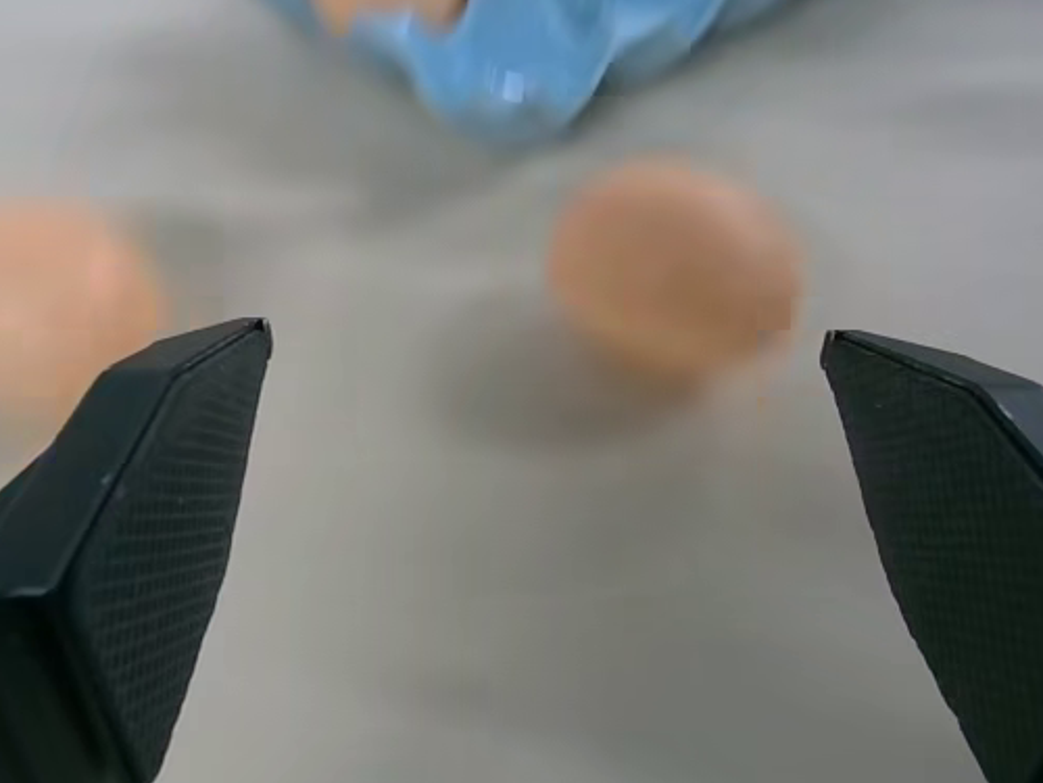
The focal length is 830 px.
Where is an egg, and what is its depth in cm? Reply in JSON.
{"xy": [672, 266], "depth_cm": 15.2}
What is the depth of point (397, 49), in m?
0.206
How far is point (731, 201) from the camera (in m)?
0.153
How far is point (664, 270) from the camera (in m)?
0.153
